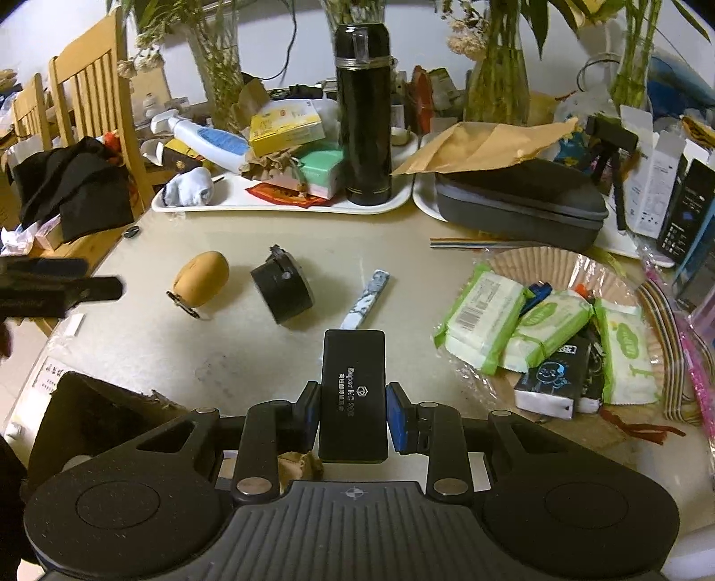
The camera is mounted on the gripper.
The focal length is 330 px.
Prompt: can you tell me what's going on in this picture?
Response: a black gripper is held over a cluttered table with a few loose items in the middle, a bowl of small packets on the right, and trays of odds and ends, a flask and plants in glass vases along the back.

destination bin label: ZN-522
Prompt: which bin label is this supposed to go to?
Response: it should go to the bin labelled ZN-522.

Prompt: From where the camera stands, is the point at x=97, y=316 or the point at x=503, y=380 closer? Answer in a sentence.
Response: Of the point at x=97, y=316 and the point at x=503, y=380, the camera is closer to the point at x=503, y=380.

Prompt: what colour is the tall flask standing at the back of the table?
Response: the tall flask is black.

Prompt: Which sits further from the lens, the flat black box at pixel x=353, y=393 or the table at pixel x=250, y=358? Answer in a sentence.
Response: Between the table at pixel x=250, y=358 and the flat black box at pixel x=353, y=393, the greater distance from the camera belongs to the table.

Prompt: what's the real distance the table at pixel x=250, y=358 to the point at x=97, y=316
Answer in a sentence.
Response: Measured in 3D, the distance from the table at pixel x=250, y=358 to the point at x=97, y=316 is 10.0 inches.

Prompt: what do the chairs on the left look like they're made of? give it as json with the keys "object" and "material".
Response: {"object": "chairs", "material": "wood"}

